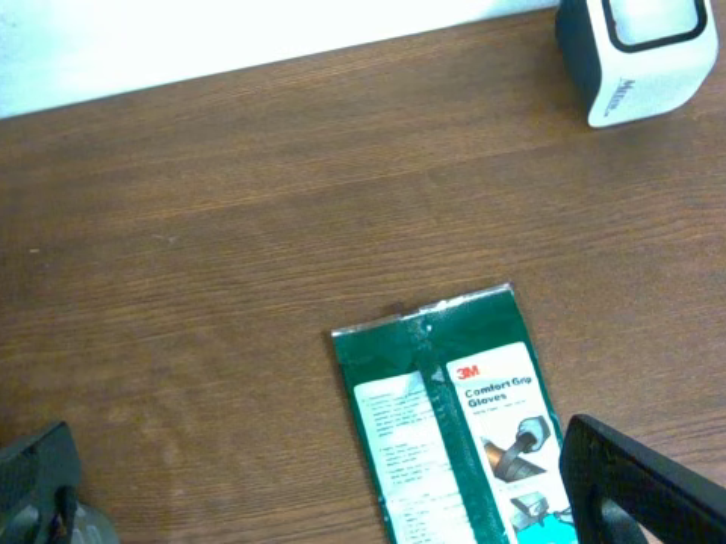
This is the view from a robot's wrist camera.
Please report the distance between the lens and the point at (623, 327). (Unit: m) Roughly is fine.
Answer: About 0.39 m.
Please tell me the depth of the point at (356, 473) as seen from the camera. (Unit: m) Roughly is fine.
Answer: About 0.35 m.
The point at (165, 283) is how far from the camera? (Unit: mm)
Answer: About 402 mm.
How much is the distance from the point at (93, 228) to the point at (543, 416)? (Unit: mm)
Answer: About 398 mm.
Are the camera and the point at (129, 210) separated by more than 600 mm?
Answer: No.
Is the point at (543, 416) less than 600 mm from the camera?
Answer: Yes.
